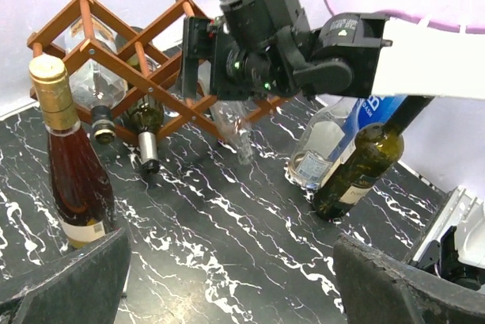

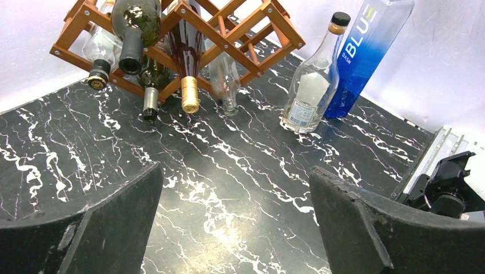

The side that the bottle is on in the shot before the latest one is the right.
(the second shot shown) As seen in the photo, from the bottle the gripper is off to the left.
